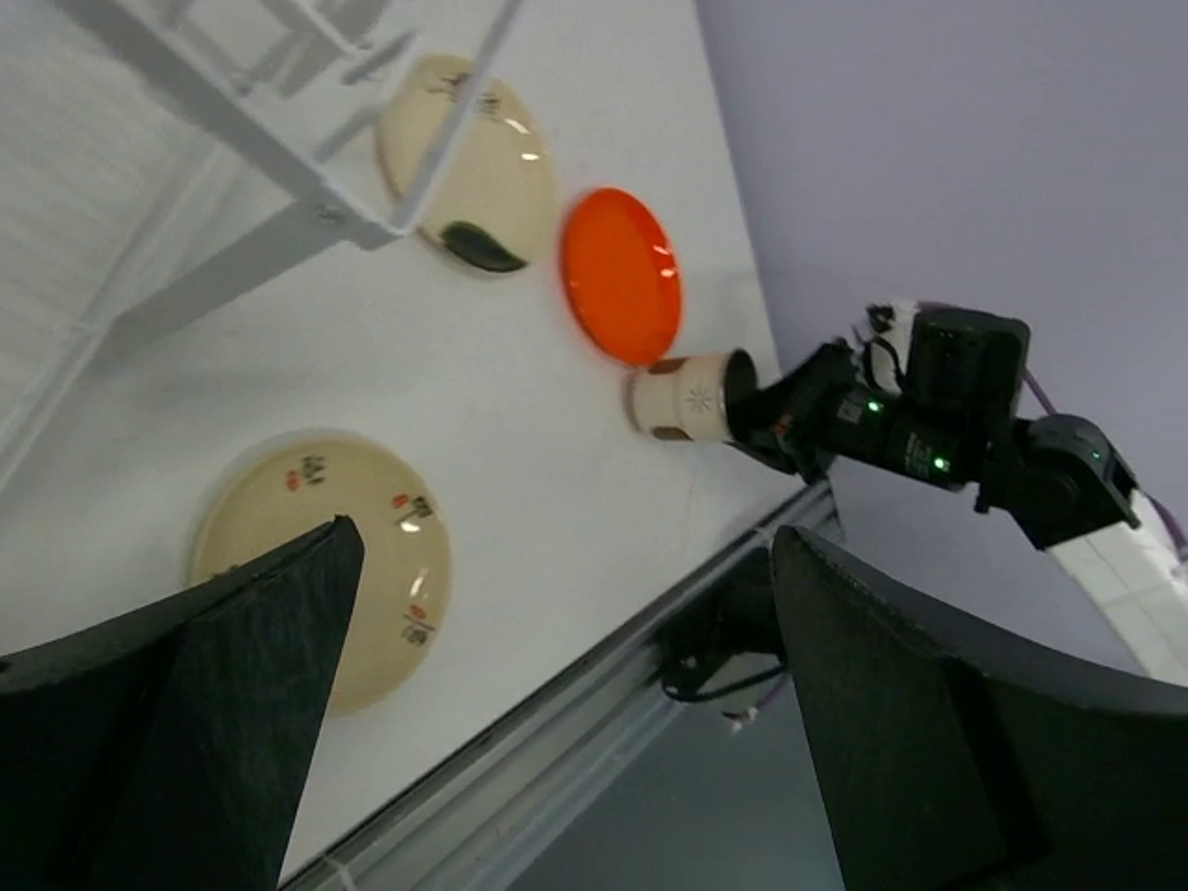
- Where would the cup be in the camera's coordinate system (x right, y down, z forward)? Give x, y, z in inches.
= (3.0, -1.7, 23.7)
